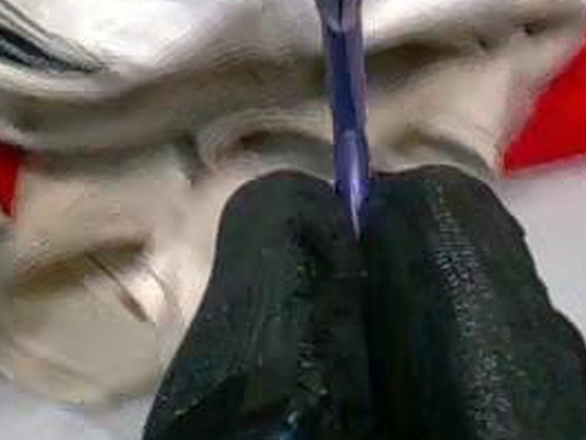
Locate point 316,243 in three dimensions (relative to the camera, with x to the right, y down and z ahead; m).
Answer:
(0.002, 0.002, 0.080)

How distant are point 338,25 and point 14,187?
1.178 feet

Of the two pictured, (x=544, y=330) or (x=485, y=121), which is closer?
(x=544, y=330)

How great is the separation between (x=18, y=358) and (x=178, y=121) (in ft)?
0.398

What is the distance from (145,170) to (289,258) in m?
0.345

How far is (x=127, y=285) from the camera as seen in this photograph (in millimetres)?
373

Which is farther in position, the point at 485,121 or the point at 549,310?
the point at 485,121

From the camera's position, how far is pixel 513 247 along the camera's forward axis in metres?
0.078

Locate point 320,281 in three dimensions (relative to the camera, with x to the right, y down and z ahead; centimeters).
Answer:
(0.2, 0.5, 7.5)

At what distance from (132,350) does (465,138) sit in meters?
0.179

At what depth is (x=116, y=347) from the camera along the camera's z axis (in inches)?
14.36

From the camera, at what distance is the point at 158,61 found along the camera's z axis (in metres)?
0.369

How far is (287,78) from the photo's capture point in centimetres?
39.9

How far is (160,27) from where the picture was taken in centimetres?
38.7

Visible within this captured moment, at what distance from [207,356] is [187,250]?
1.021 feet

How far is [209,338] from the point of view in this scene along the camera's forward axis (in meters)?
0.070

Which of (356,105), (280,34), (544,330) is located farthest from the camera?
(280,34)

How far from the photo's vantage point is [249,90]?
0.403 metres

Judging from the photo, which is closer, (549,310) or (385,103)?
(549,310)

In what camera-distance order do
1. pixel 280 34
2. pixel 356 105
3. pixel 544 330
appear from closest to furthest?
pixel 544 330
pixel 356 105
pixel 280 34

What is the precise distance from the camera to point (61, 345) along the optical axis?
37.3cm

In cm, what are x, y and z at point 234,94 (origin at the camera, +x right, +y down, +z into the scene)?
(-2.7, -5.7, 40.1)
